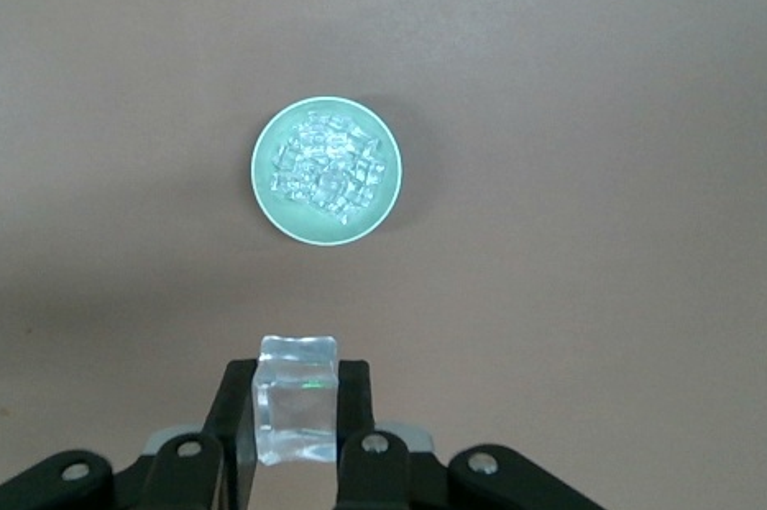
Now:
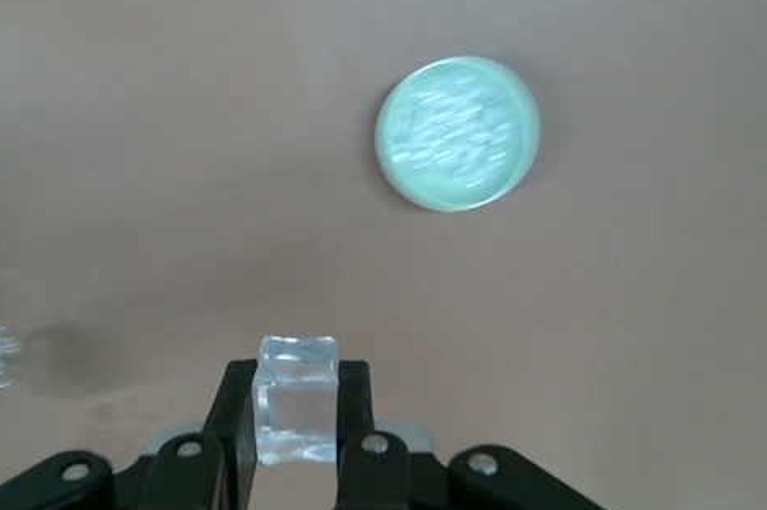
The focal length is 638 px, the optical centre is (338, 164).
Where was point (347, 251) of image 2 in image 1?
[215, 271]
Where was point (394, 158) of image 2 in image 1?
[268, 186]
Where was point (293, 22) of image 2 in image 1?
[185, 40]
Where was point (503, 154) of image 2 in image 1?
[370, 196]
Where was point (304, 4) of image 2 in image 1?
[198, 24]
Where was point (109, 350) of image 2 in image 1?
out of view
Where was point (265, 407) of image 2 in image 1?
moved
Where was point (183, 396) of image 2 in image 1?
[39, 394]
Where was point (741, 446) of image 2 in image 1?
hidden
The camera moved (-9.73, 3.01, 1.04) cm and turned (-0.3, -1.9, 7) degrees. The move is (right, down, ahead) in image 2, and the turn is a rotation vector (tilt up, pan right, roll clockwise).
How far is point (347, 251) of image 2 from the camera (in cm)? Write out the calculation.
In image 1: (215, 271)
Lens distortion: small
With the camera's turn undone = (215, 271) rotated by (0.3, 1.9, -7) degrees = (250, 280)
Parallax in x = 250 - 347 = -97 px
Pixels from centre = 250 - 338 = -88 px
Depth = (focal length · move right - pixels from centre · move ahead) / parallax = (638 · (-9.73) - (-88) · 1.04) / (-97) = (-6207.74 - (-91.52)) / (-97) = -6116.22 / (-97) = 63.1 cm
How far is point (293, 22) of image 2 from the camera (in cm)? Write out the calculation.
In image 1: (185, 40)
Lens distortion: small
With the camera's turn undone = (185, 40) rotated by (0.3, 1.9, -7) degrees = (193, 56)
Parallax in x = 193 - 293 = -100 px
Pixels from centre = 193 - 338 = -145 px
Depth = (focal length · move right - pixels from centre · move ahead) / parallax = (638 · (-9.73) - (-145) · 1.04) / (-100) = (-6207.74 - (-150.8)) / (-100) = -6056.94 / (-100) = 60.6 cm
